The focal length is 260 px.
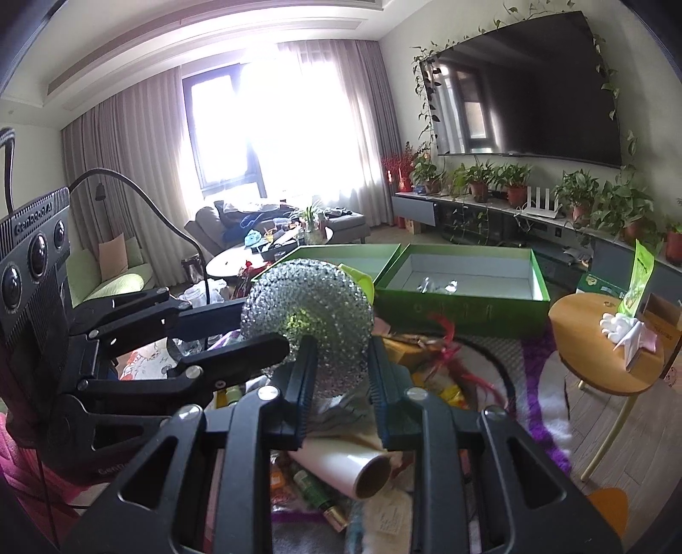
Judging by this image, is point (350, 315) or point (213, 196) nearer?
point (350, 315)

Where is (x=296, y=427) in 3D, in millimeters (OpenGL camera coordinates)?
(-14, -44, -67)

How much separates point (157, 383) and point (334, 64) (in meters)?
3.18

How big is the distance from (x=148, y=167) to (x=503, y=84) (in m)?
3.11

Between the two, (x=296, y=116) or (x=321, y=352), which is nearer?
(x=321, y=352)

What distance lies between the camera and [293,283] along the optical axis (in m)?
0.11

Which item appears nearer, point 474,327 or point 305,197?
point 474,327

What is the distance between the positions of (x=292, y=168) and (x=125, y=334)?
274.9 cm

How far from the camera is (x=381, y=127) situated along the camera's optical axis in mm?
2528

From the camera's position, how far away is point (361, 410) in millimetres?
205

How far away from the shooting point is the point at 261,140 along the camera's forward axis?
7.738ft

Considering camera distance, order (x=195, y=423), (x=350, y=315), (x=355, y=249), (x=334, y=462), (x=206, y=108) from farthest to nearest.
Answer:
(x=206, y=108), (x=355, y=249), (x=334, y=462), (x=350, y=315), (x=195, y=423)

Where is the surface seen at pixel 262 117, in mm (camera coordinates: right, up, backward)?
(-842, 1667, -2267)

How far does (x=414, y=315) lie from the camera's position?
1.246ft

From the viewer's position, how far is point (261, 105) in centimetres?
220.9

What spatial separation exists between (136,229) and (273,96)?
1996 mm

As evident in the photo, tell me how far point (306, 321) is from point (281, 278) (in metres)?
0.02

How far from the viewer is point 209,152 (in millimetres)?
2228

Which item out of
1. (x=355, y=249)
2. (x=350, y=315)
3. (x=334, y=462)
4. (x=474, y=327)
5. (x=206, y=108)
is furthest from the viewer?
(x=206, y=108)

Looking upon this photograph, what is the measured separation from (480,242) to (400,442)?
192.8 cm

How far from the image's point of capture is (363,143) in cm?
260.6

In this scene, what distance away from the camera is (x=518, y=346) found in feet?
0.97

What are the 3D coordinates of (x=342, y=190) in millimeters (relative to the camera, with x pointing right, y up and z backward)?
(-10, 947, -2749)
